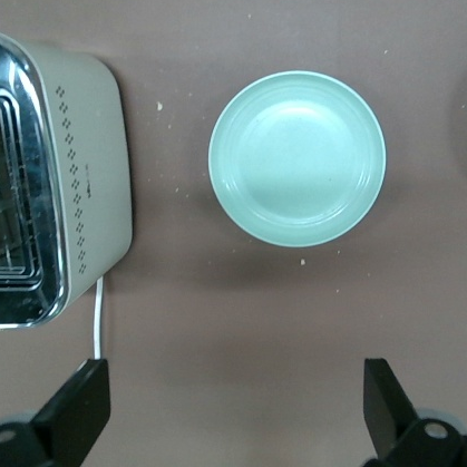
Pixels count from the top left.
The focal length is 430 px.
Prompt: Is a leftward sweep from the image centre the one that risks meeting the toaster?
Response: yes

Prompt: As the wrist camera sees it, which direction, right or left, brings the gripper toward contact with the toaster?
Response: left

